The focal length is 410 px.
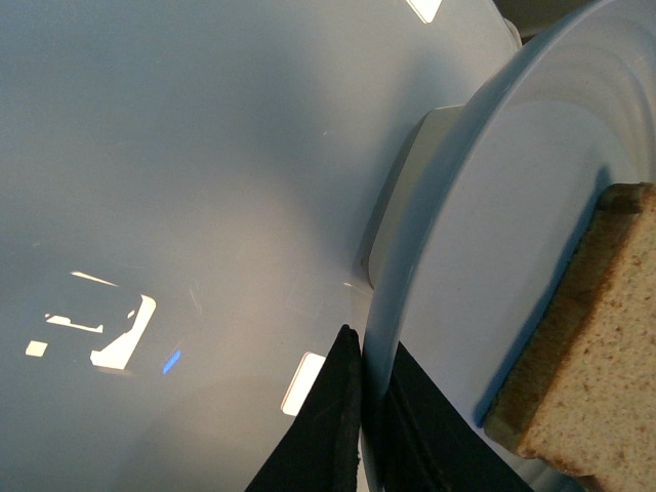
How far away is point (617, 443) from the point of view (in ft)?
0.491

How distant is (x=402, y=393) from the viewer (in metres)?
0.076

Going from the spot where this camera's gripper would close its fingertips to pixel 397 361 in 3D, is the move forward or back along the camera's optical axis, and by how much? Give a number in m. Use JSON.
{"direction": "back", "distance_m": 0.019}

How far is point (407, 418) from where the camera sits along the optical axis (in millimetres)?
70

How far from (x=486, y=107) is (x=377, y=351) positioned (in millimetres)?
54

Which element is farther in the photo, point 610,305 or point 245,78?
point 245,78

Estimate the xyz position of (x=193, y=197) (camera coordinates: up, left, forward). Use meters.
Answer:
(0.049, 0.122, 0.370)

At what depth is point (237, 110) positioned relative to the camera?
38.3 centimetres

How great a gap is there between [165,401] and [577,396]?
348 millimetres

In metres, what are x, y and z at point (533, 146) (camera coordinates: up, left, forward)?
(0.034, -0.066, 0.130)

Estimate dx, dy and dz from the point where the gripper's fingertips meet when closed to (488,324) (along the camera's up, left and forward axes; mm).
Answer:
(-3, -46, 37)

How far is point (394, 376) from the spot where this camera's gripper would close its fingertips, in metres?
0.023

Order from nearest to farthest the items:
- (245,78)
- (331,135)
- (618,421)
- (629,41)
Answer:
(629,41) < (618,421) < (245,78) < (331,135)

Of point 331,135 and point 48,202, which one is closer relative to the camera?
point 48,202

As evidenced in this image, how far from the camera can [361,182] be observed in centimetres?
48.3

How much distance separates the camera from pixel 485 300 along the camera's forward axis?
0.444ft

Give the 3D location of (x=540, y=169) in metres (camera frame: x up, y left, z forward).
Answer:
(0.027, -0.071, 0.136)

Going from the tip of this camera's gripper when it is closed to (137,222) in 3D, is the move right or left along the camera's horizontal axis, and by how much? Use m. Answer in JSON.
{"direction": "left", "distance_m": 0.169}

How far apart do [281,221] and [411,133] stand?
0.217 m

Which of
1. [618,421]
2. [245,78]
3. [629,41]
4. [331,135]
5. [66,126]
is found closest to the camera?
[629,41]

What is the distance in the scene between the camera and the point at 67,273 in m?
0.318

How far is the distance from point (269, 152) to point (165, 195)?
0.361 ft

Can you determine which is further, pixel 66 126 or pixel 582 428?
pixel 66 126

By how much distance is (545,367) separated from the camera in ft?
0.471

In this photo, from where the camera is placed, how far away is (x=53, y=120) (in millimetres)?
299

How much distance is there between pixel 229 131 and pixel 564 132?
30.7 cm

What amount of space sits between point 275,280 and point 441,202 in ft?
1.196
